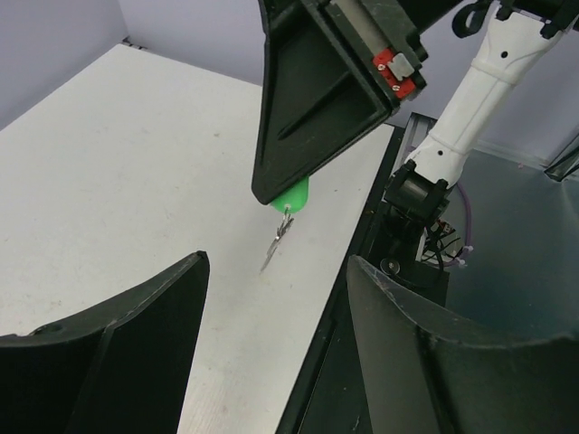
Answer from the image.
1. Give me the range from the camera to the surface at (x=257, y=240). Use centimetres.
56.5
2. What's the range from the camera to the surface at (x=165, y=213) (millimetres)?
585
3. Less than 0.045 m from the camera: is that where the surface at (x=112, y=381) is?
No
